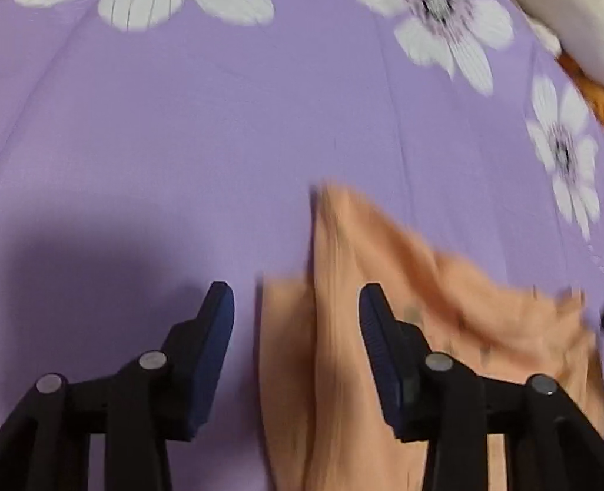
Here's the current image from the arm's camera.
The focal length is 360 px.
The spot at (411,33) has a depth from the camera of 0.32 m.
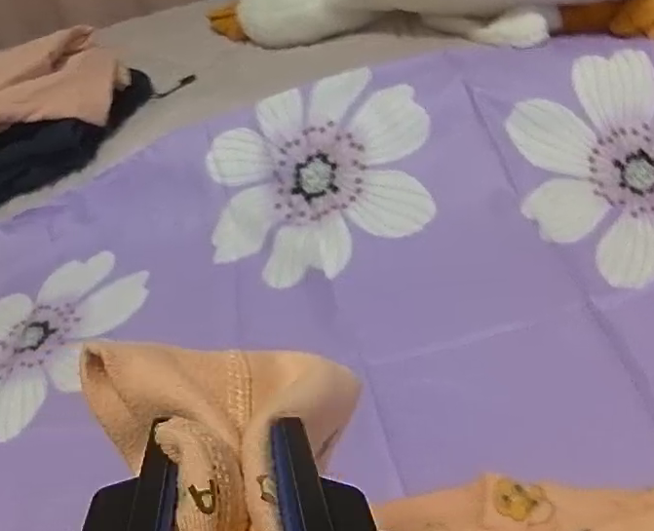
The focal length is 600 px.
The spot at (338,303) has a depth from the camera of 0.45 m.
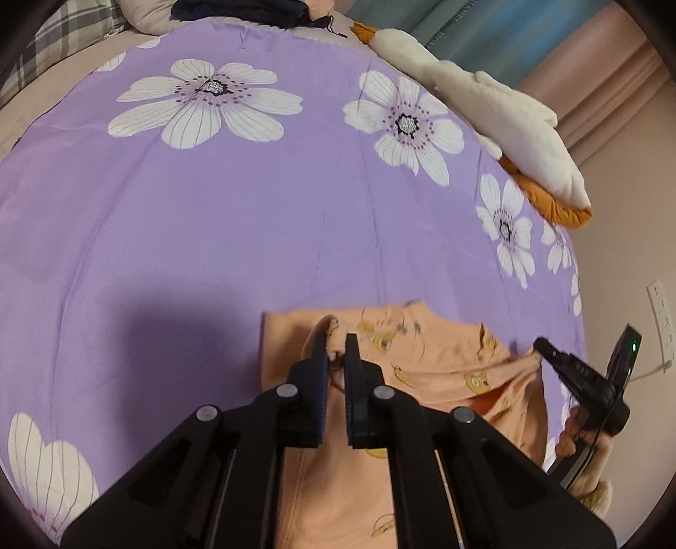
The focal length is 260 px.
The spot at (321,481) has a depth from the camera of 0.10 m.
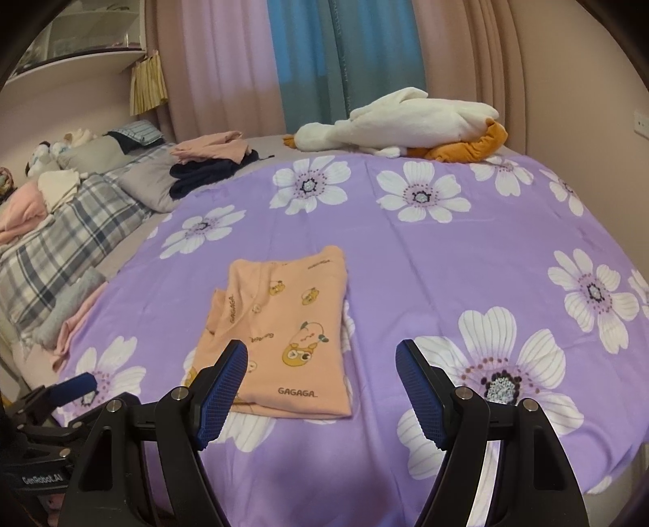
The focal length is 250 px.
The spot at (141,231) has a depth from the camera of 0.70 m.
